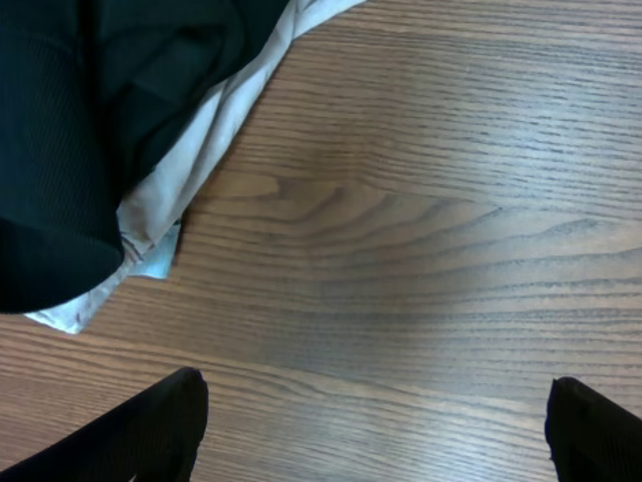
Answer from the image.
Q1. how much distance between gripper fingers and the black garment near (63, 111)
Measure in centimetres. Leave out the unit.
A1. 13.6

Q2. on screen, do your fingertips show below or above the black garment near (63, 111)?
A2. below

